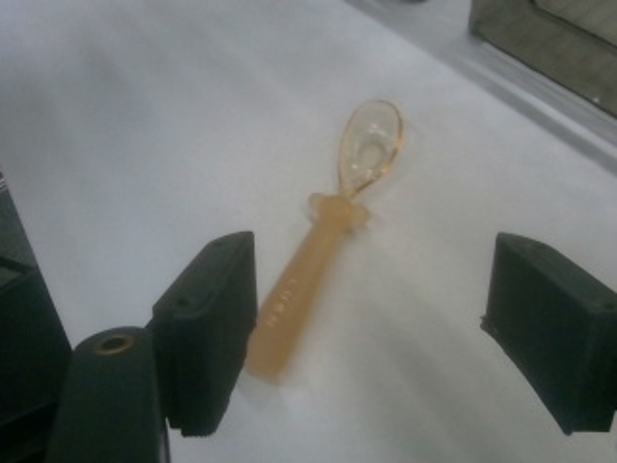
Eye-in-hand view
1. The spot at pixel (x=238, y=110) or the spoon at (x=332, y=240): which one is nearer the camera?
It looks like the spoon at (x=332, y=240) is nearer.
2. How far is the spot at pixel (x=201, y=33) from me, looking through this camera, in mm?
Its depth is about 265 millimeters.
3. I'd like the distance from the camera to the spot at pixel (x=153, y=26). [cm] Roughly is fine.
Depth: 28 centimeters.
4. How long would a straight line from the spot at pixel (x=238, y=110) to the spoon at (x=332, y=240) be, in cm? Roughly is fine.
I'd say 10 centimeters.
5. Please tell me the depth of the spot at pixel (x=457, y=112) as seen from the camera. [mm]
About 200 millimeters.
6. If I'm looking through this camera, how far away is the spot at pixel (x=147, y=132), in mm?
Close to 232 millimeters.
